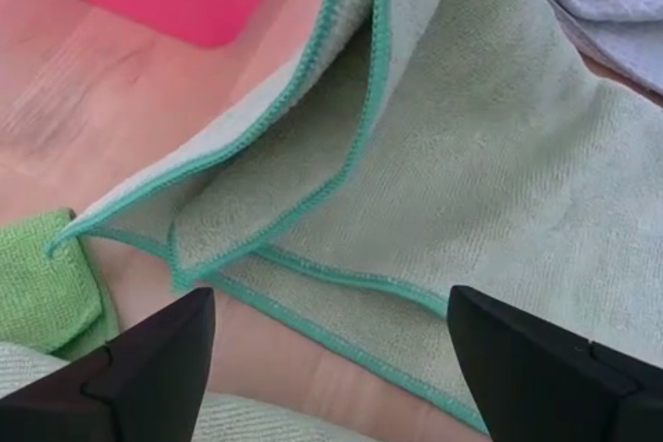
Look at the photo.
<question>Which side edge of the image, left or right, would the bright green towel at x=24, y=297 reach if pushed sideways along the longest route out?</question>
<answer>right</answer>
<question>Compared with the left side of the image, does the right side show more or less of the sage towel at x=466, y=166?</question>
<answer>more</answer>
